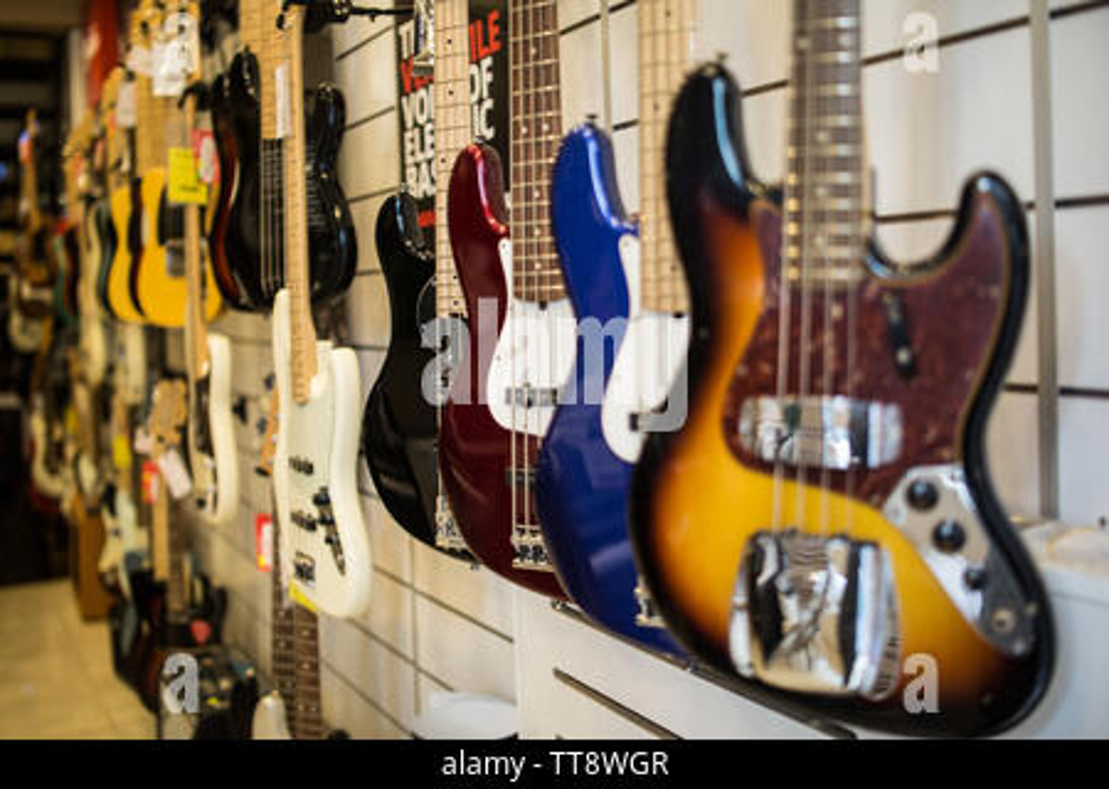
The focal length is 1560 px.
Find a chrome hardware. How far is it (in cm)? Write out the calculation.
Position in the image: (962, 555)
Edges: (910, 472), (1026, 652)
Size in the image = √((1026 − 910)² + (652 − 472)²) = 214 px
True size ≈ 13.7 cm
Depth = focal length × true size ÷ size in the image = 1560 × 13.7 ÷ 214 = 99.9 cm
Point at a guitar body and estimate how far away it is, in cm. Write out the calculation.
Position in the image: (878, 506)
Edges: (725, 72), (932, 733)
Size in the image = √((932 − 725)² + (733 − 72)²) = 693 px
True size ≈ 45.1 cm
Depth = focal length × true size ÷ size in the image = 1560 × 45.1 ÷ 693 = 101.5 cm
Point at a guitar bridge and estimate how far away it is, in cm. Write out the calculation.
Position in the image: (816, 615)
Edges: (740, 563), (898, 674)
Size in the image = √((898 − 740)² + (674 − 563)²) = 193 px
True size ≈ 12.6 cm
Depth = focal length × true size ÷ size in the image = 1560 × 12.6 ÷ 193 = 101.8 cm
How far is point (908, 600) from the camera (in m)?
1.011
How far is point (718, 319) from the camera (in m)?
1.044
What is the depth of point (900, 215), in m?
1.219
